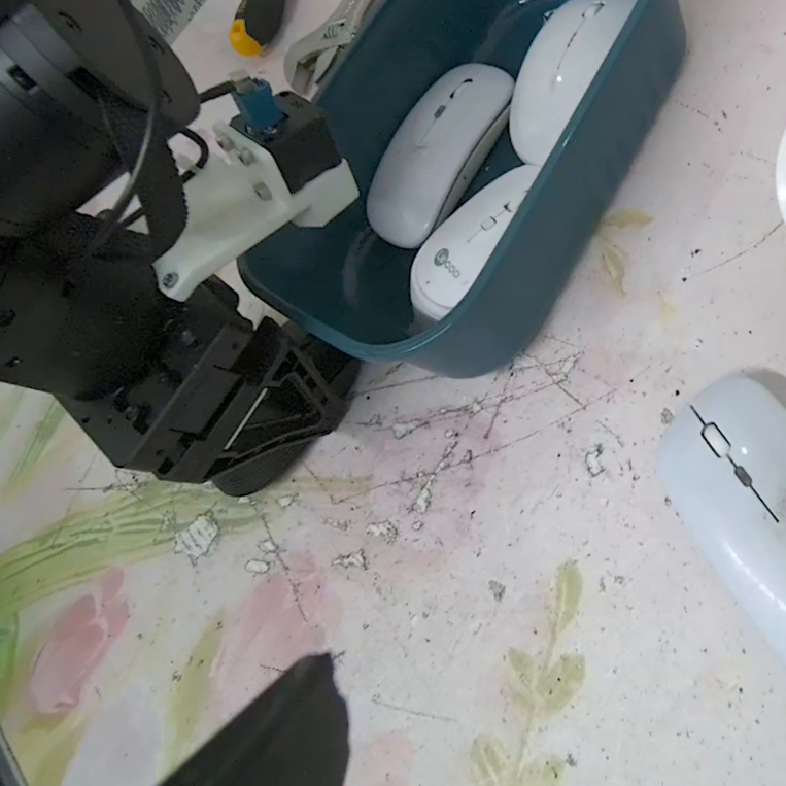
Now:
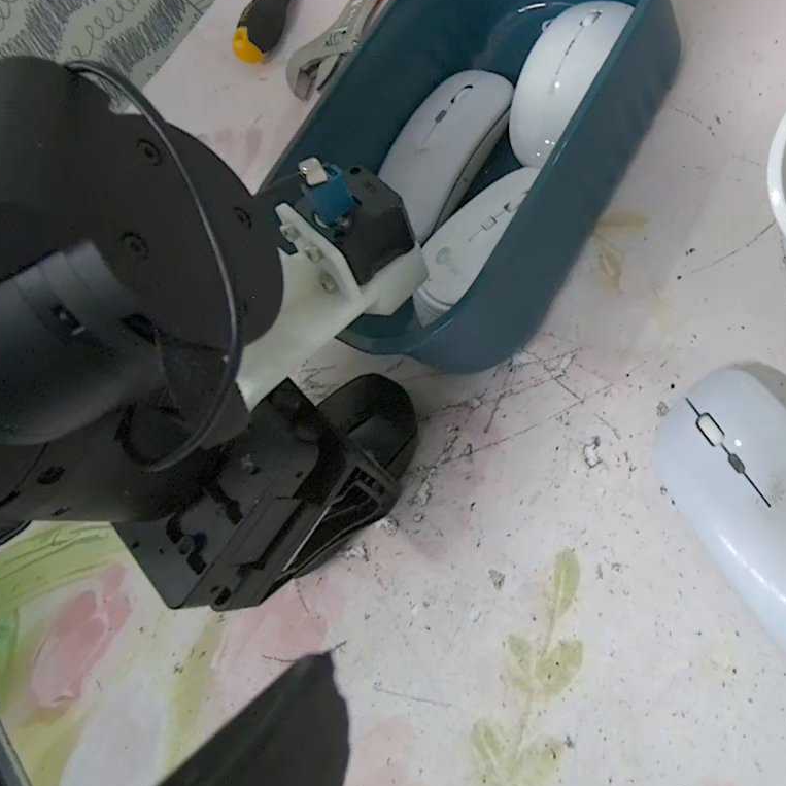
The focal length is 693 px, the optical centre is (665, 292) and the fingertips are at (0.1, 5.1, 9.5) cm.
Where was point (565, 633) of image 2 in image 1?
[567, 648]
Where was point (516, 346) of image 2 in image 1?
[517, 350]
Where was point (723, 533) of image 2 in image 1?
[730, 546]
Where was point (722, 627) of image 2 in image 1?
[728, 645]
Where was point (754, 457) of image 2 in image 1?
[761, 469]
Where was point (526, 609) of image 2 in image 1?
[527, 622]
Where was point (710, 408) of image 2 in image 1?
[715, 417]
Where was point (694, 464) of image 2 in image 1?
[699, 474]
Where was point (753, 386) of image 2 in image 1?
[760, 394]
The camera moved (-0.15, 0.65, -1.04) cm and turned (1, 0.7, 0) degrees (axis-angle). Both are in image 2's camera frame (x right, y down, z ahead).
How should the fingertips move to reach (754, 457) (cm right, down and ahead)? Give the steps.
Same point in image 1: (761, 469)
Lens distortion: small
With the camera's turn undone = (761, 469) rotated by (-1, -0.7, 0) degrees = (753, 482)
Parallax in y = 482 - 457 = 25 px
Pixels from centre = 482 - 292 = 190 px
Depth = (focal length * move down - pixels from centre * move ahead) / parallax = (693 * 0.65 - 190 * (-1.04)) / 25 = (450.45 - (-197.6)) / 25 = 648.05 / 25 = 25.9 cm
Right of the camera ~ 3.3 cm
Down from the camera ~ 5.8 cm
Offset = (right, down, depth) - fingertips = (3.3, 5.8, 25.9) - (0.1, 5.1, 9.5) = (3.2, 0.7, 16.4) cm
Between the fingers? no
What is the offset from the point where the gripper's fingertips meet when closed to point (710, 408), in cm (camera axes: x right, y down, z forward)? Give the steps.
Same point in image 1: (715, 417)
Lens distortion: small
With the camera's turn undone = (715, 417) rotated by (-1, -0.7, 0) degrees = (707, 429)
Parallax in y = 429 - 408 = 21 px
Pixels from centre = 429 - 292 = 137 px
Depth = (focal length * move down - pixels from centre * move ahead) / parallax = (693 * 0.65 - 137 * (-1.04)) / 21 = (450.45 - (-142.48)) / 21 = 592.93 / 21 = 28.2 cm
Right of the camera ~ 1.8 cm
Down from the camera ~ 4.4 cm
Offset = (right, down, depth) - fingertips = (1.8, 4.4, 28.2) - (0.1, 5.1, 9.5) = (1.7, -0.7, 18.7) cm
Between the fingers? no
